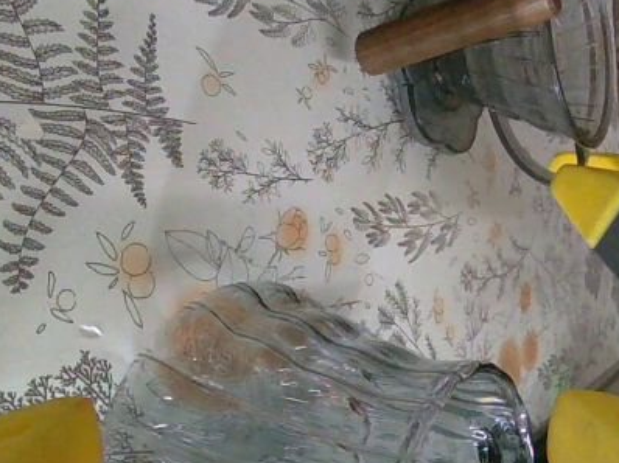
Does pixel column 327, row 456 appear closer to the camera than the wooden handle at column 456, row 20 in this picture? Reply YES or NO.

YES.

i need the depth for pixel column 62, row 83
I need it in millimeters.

167 mm.

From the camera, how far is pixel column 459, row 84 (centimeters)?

31.1 cm.

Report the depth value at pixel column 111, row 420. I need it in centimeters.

17.1 cm.

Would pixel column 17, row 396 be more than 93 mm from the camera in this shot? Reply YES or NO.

YES.

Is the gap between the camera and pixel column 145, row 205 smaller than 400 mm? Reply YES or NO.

YES.

